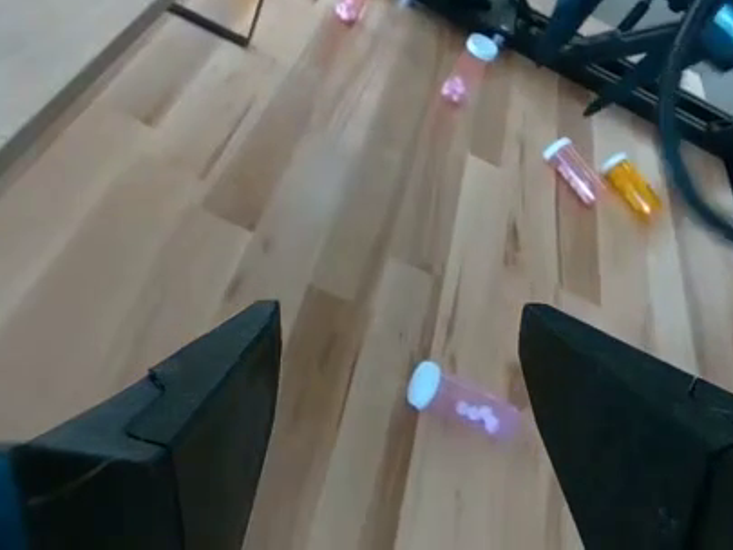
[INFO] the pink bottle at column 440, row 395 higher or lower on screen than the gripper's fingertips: Lower
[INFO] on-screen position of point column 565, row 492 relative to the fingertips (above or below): Below
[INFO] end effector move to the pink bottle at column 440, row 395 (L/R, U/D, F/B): Right 3.9cm, down 15.8cm, forward 20.1cm
